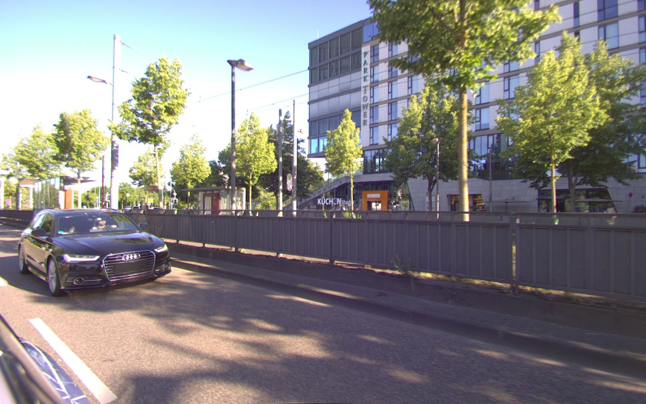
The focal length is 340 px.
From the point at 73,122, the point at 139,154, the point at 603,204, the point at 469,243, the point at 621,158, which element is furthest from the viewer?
the point at 139,154

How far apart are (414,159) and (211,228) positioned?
2156cm

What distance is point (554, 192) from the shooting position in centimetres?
3419

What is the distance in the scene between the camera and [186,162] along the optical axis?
32.2 metres

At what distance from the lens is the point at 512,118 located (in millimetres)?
14195

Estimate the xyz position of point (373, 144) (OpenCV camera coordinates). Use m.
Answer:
(7.99, -7.79, 48.03)

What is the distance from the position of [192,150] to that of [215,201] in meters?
7.33

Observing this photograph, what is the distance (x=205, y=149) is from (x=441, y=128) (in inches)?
886

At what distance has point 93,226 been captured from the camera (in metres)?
7.77

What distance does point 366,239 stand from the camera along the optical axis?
215 inches

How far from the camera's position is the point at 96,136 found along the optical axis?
18.6 m

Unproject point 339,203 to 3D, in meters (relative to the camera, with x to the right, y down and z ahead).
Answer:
(3.32, 0.45, 51.83)

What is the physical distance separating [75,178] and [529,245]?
73.5 ft

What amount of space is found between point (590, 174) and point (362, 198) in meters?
39.0

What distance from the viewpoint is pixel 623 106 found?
19488mm

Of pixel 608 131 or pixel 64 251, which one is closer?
pixel 64 251

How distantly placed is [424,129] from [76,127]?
26.6m

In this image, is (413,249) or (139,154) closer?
(413,249)

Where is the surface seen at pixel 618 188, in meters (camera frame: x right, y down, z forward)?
(27.61, -1.08, 30.83)

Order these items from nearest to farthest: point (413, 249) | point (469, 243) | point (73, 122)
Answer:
point (469, 243) < point (413, 249) < point (73, 122)

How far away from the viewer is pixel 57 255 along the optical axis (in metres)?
6.23

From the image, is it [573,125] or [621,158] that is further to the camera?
[621,158]

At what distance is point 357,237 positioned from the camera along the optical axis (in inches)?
219
